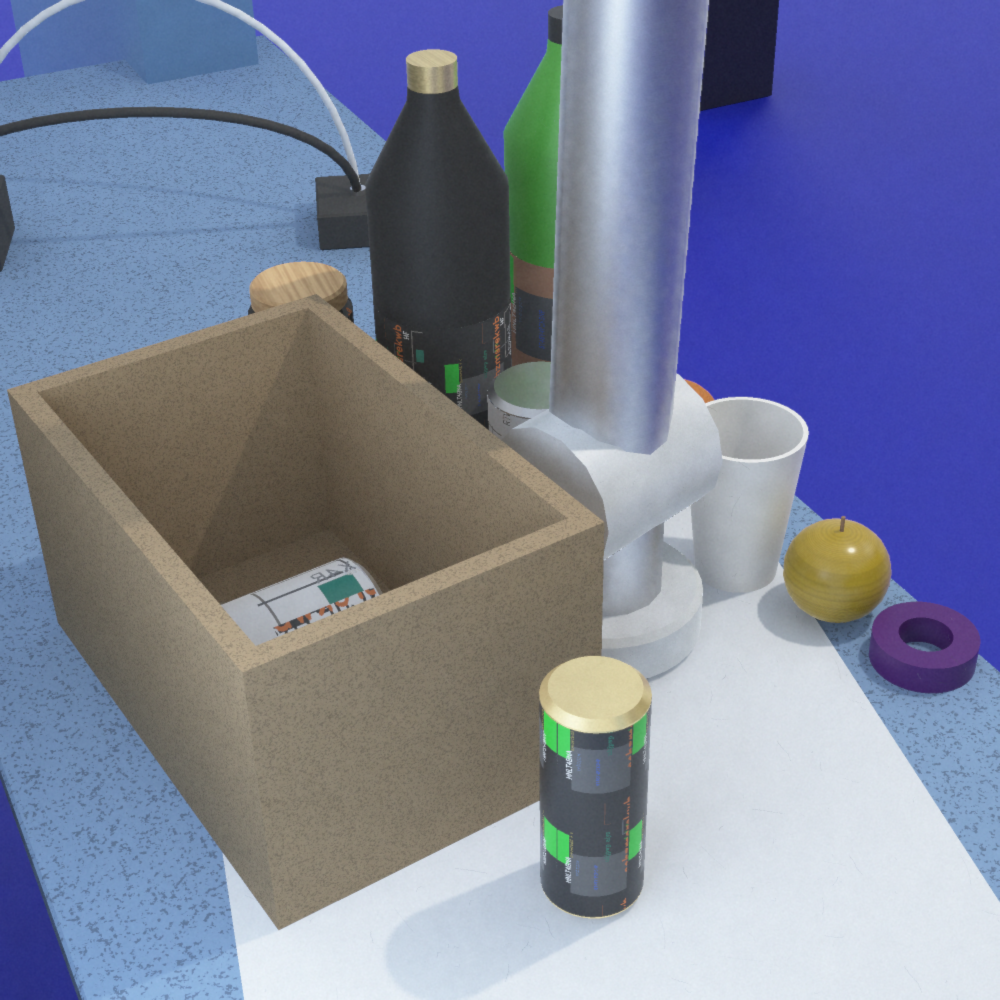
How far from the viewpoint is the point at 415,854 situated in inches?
34.02

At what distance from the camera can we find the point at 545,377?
3.399 ft

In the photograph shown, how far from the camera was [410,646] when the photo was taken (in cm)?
78.8

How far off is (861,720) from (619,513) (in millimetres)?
191

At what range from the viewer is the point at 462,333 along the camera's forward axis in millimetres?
1026

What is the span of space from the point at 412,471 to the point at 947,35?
3.25 m

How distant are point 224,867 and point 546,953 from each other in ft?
0.58

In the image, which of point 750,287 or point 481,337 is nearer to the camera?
point 481,337

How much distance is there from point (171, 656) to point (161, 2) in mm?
1141

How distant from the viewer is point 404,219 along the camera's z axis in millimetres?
984

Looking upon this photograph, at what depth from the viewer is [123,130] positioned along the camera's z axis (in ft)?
5.59

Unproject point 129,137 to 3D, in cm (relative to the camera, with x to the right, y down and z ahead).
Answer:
(-37.8, -37.0, 168.8)

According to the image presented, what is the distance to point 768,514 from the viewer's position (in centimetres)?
101.1

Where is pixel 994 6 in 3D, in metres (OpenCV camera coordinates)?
(1.195, -1.193, 3.999)

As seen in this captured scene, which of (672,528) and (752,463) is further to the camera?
(672,528)

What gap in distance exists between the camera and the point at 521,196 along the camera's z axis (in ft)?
3.52

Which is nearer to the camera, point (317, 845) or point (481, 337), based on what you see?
point (317, 845)
